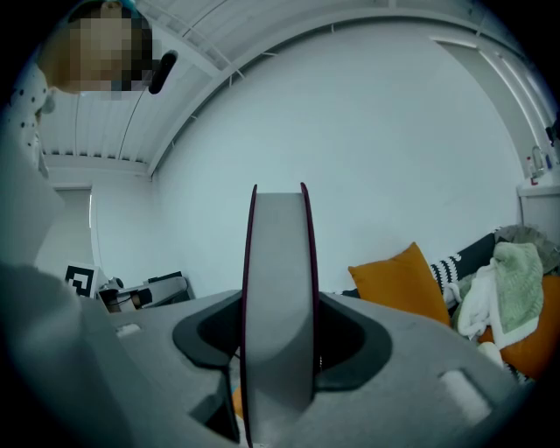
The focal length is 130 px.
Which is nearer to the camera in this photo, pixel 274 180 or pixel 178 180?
pixel 274 180

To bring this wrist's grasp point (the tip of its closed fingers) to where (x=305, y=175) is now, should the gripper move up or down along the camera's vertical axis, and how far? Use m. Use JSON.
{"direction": "up", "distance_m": 0.334}

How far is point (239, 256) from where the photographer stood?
3.093ft

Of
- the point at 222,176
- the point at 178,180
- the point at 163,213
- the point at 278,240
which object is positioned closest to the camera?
the point at 278,240

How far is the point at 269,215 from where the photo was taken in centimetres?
10.7

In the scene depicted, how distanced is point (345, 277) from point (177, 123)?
2130 millimetres

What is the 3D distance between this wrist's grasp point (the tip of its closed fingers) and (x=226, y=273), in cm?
107.2

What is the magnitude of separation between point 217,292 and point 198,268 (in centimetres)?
33.0

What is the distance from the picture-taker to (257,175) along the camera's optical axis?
84.6 cm

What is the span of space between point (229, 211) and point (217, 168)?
0.40 meters

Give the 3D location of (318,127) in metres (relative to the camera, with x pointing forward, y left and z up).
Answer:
(0.658, -0.215, 0.574)

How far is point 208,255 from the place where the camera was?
109.1 cm

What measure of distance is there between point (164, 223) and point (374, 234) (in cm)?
222.2

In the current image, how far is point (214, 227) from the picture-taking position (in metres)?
1.03

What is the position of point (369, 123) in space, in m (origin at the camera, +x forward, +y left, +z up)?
(0.536, -0.482, 0.553)

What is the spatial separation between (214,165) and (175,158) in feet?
2.95

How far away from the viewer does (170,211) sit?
4.499ft

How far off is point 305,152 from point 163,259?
2.32 meters

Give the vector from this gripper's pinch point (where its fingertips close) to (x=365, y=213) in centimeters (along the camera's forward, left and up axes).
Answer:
(49.4, -43.0, 10.9)

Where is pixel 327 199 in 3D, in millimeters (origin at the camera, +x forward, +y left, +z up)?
(677, -247, 138)

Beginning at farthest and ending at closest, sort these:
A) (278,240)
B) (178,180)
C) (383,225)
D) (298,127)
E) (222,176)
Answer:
(178,180) → (222,176) → (298,127) → (383,225) → (278,240)

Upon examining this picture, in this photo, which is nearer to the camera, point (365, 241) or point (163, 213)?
point (365, 241)

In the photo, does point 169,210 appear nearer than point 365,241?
No

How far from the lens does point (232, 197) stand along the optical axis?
942 millimetres

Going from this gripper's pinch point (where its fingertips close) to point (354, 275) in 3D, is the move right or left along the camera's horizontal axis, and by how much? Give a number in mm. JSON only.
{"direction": "right", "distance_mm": 350}

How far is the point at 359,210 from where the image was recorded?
613 mm

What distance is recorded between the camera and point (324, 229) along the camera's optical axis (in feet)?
2.28
